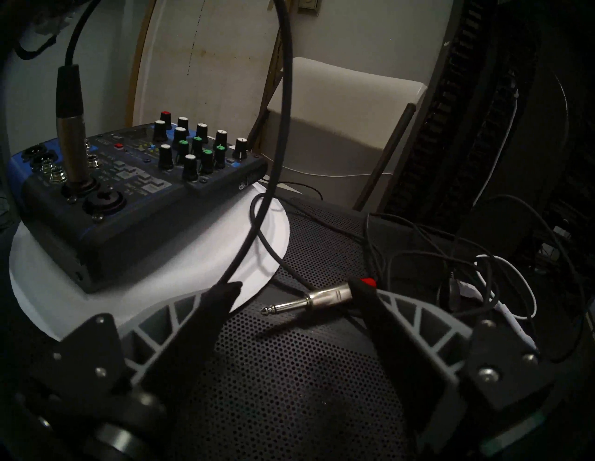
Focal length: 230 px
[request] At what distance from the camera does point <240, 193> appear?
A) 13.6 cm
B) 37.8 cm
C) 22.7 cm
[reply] C
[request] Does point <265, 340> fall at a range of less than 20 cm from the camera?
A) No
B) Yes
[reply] B
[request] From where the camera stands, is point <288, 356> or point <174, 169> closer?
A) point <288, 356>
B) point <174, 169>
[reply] A
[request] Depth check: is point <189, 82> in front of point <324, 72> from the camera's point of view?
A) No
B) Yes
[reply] A
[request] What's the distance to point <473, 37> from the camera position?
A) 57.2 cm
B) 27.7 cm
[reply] A
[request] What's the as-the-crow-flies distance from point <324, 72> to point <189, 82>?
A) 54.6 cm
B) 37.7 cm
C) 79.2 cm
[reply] A
